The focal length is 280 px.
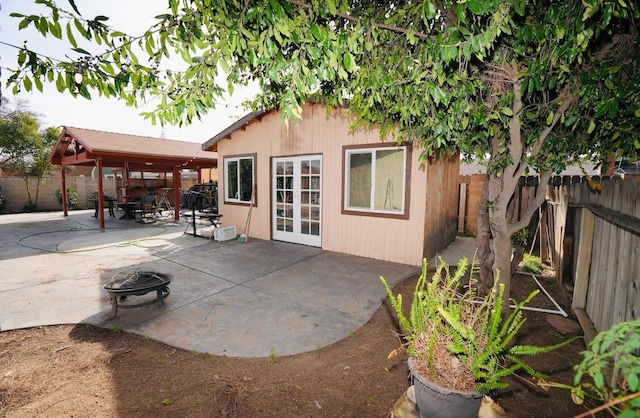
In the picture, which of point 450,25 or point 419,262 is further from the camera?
point 419,262

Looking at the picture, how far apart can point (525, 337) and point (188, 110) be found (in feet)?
12.1

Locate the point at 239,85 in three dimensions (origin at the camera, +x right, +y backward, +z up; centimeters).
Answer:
(-68, -238, 105)

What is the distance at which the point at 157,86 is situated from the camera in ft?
5.65

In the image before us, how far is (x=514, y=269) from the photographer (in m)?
4.16

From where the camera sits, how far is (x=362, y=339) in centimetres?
292

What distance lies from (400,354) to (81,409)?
8.47 ft

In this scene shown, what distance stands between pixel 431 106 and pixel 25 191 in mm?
19369

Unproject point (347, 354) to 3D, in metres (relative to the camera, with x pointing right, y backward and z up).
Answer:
(0.26, -2.68, -1.39)

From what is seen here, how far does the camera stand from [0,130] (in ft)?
43.6

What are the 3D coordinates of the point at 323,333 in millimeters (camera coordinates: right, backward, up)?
(38, -3008, -1339)

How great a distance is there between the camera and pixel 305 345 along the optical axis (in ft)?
9.18

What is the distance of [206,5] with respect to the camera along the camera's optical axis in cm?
159

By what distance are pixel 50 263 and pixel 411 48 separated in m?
7.21

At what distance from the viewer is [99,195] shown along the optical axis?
31.5 ft

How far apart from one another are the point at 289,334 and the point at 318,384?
760mm

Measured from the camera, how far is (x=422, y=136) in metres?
3.25

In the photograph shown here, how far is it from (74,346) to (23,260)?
4593 millimetres

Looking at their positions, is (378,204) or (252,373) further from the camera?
(378,204)

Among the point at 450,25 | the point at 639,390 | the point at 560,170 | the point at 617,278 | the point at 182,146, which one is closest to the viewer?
the point at 639,390

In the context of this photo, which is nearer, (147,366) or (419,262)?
(147,366)

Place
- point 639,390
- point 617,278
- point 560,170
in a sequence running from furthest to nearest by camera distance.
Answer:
point 560,170, point 617,278, point 639,390

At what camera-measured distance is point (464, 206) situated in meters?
8.30
